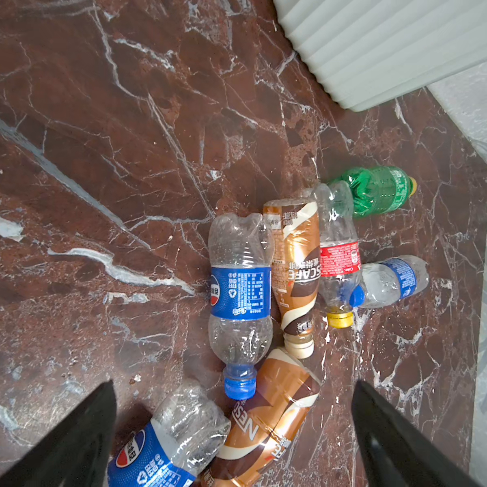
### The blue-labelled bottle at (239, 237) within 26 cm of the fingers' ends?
Yes.

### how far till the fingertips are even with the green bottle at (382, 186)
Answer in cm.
27.2 cm.

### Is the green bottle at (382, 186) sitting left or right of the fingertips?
Right.

